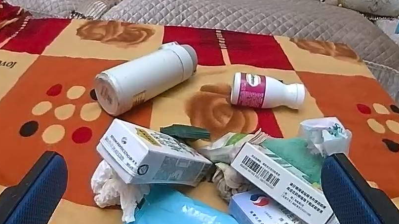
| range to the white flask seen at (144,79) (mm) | 424 |
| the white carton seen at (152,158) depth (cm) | 23.2 |
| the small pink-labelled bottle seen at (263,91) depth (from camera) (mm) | 434 |
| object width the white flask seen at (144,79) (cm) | 6.2 |
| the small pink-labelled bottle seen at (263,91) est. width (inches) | 1.9 |
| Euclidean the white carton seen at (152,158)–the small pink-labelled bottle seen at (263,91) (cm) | 24.5 |
